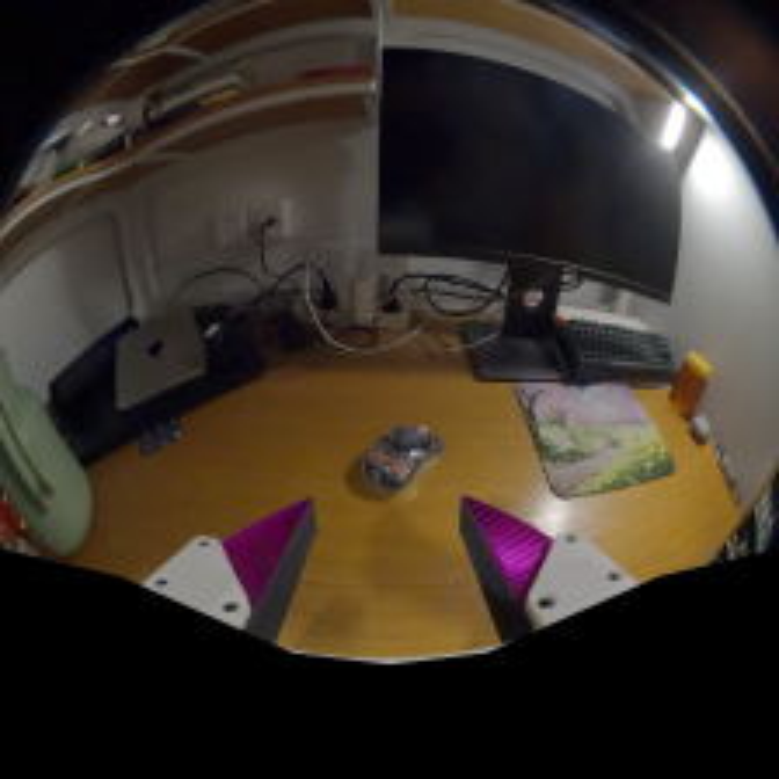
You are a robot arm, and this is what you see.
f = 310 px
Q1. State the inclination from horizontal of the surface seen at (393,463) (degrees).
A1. 12°

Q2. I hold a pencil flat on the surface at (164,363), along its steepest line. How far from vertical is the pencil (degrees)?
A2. 84°

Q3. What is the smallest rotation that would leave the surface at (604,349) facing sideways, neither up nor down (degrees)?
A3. 76°

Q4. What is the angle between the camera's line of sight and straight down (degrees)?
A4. 51°

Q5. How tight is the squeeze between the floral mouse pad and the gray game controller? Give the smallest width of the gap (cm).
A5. 13.2 centimeters

